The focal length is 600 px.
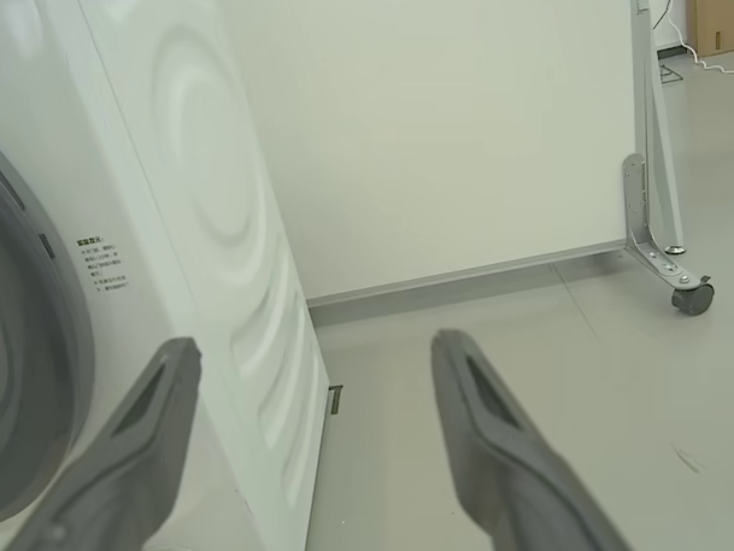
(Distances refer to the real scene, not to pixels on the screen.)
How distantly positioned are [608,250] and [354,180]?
0.498 meters

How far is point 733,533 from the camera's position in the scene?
2.066 feet

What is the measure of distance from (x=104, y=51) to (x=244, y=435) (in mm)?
359

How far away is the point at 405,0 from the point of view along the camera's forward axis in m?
0.948

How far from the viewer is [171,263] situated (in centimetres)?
47.1

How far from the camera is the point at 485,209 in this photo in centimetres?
110.3

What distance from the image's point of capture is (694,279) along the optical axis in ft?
3.264

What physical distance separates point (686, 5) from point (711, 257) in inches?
84.96

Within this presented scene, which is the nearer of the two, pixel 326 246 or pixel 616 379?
pixel 616 379

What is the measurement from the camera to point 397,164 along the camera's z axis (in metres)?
1.059

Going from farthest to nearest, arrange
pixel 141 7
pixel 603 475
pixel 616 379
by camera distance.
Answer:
pixel 616 379 > pixel 603 475 > pixel 141 7

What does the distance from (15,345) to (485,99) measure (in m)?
0.829

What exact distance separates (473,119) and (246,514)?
75.0 cm

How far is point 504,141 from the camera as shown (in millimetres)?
1055

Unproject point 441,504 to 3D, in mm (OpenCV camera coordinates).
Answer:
(89, 279, 732)

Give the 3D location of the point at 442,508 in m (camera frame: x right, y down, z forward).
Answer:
(0.090, 0.282, 0.727)

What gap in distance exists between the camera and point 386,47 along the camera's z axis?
97.6cm

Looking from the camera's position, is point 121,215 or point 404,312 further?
point 404,312

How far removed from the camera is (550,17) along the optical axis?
38.44 inches

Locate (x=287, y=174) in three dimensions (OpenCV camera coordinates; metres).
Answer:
(-0.144, -0.181, 1.054)

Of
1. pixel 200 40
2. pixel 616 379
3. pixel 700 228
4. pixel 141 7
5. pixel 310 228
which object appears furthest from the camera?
pixel 700 228

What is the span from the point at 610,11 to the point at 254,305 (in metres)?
0.764

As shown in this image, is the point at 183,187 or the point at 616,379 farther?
the point at 616,379
